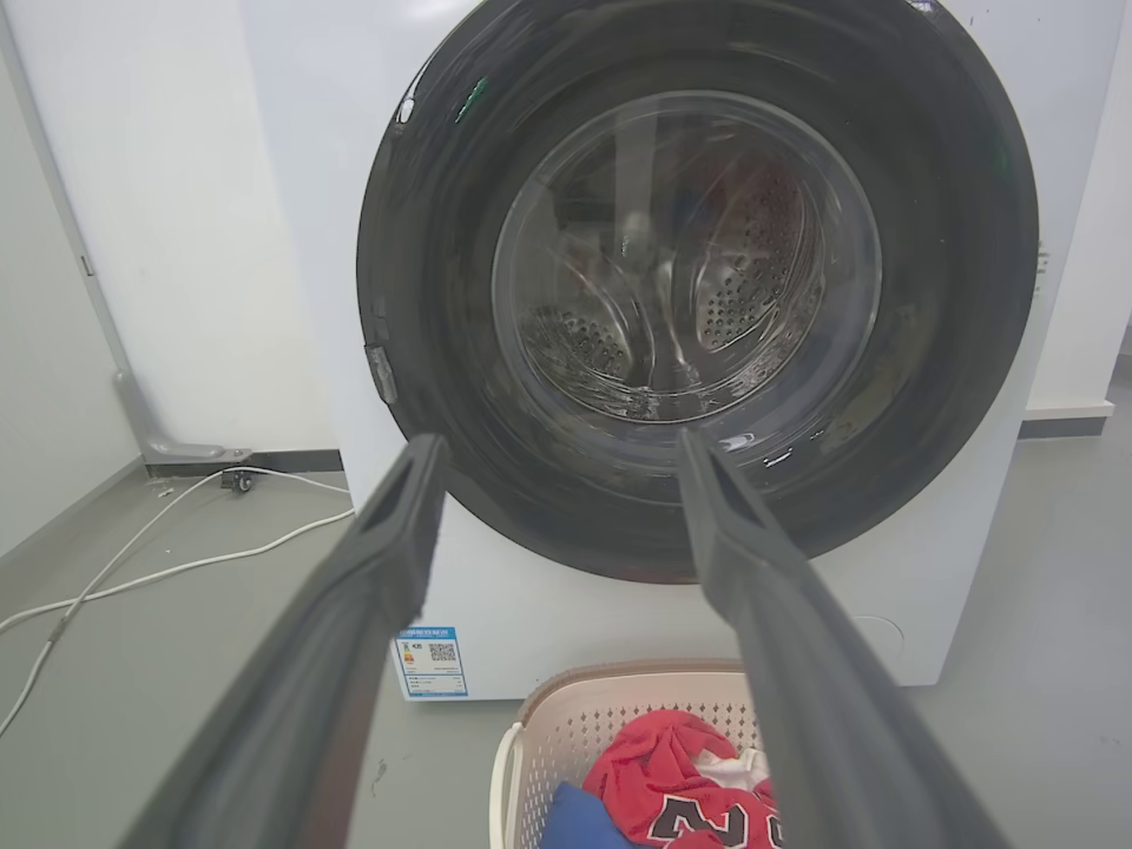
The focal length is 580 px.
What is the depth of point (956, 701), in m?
0.65
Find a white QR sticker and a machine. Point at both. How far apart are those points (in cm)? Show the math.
White QR sticker: at (428, 656), depth ≈ 62.7 cm
Machine: at (669, 216), depth ≈ 45.9 cm
Gap in the image plane ≈ 48.6 cm
Depth gap = 62.7 - 45.9 = 16.8 cm
Distance = sqrt(gap in the image plane^2 + depth gap^2) = sqrt(48.6^2 + 16.8^2) = 51.4 cm
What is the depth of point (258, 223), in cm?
99.7
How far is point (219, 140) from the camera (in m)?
0.94
